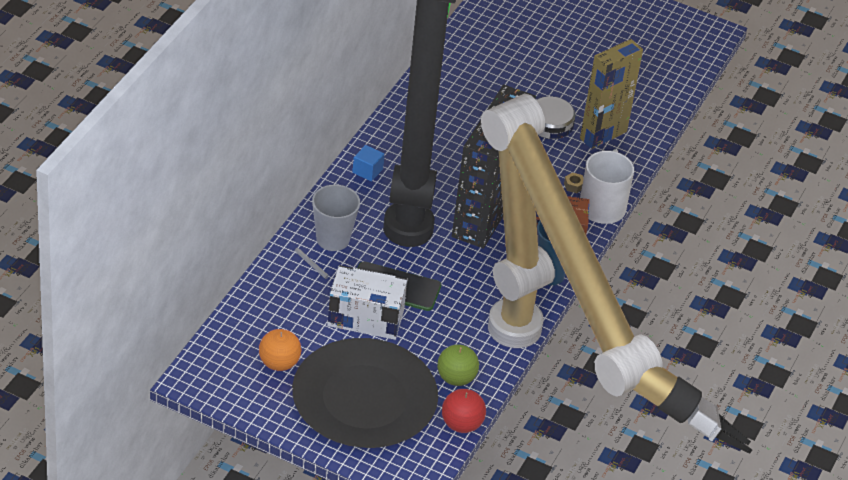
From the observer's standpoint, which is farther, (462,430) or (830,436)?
(830,436)

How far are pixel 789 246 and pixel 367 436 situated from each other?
5.854ft

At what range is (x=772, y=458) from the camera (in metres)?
4.962

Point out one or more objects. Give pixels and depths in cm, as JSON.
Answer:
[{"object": "cup", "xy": [334, 215], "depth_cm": 421.4}]

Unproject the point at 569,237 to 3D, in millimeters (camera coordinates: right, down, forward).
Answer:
(222, -4, 3724)

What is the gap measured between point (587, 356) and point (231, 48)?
4.198 ft

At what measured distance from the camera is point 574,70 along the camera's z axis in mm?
4585

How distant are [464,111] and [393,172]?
37.6 cm

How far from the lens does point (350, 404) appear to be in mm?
3945

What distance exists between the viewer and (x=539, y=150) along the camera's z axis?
380.1 centimetres

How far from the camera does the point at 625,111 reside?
442.6cm

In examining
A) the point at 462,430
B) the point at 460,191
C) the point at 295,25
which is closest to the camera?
the point at 462,430

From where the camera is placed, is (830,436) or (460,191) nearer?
(460,191)

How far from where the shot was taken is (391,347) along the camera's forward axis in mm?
4027

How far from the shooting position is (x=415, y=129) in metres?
4.021

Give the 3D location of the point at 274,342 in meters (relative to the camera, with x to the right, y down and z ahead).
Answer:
(-0.241, 0.166, 3.949)

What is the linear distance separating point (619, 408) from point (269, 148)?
0.979 meters

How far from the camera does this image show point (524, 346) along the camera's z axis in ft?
13.341
